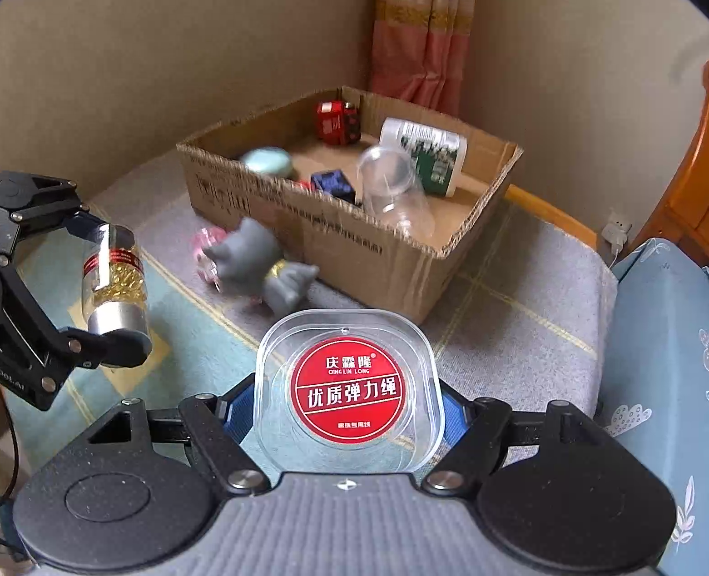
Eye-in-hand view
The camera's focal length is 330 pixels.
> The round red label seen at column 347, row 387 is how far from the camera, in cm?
About 11.3 centimetres from the camera.
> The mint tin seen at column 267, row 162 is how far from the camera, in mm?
The depth is 306 millimetres.
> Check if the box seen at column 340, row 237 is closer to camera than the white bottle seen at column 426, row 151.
yes
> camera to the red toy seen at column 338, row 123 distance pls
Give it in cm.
Maybe 36.3 centimetres.
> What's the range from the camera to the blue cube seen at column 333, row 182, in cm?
About 28.0 centimetres from the camera.
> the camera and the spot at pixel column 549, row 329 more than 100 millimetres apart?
yes
